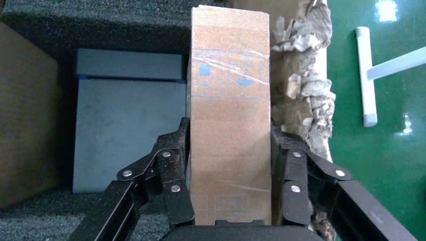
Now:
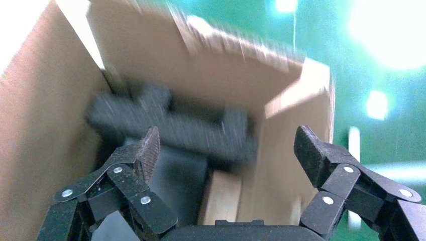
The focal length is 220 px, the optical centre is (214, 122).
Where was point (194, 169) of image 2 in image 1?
[167, 69]
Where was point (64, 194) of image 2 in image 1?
on the gripper
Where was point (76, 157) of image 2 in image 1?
[7, 69]
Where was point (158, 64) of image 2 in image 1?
out of view
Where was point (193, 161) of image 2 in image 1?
[164, 58]
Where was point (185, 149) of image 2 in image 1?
[141, 35]
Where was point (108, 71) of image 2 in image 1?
out of view
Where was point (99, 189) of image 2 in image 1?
on the gripper
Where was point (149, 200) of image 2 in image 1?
on the gripper
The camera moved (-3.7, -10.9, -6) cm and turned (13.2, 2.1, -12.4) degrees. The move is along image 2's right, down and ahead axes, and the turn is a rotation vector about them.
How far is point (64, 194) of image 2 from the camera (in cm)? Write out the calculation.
In image 1: it moves with the camera, so can't triangulate
Depth by eye ≈ 8.7 cm
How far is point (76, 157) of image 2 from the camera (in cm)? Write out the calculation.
In image 1: (7, 69)
Lens distortion: small
Corrected for the turn = (7, 69) rotated by (-13.2, -2.1, 12.4) degrees = (13, 76)
Parallax in y = 76 − 157 = -81 px
Pixels from centre = 76 − 122 = -46 px
Depth = (focal length × move down − pixels from centre × move ahead) / parallax = (220 × (-10.9) − (-46) × (-6)) / (-81) = (-2398 − 276) / (-81) = -2674 / (-81) = 33.0 cm
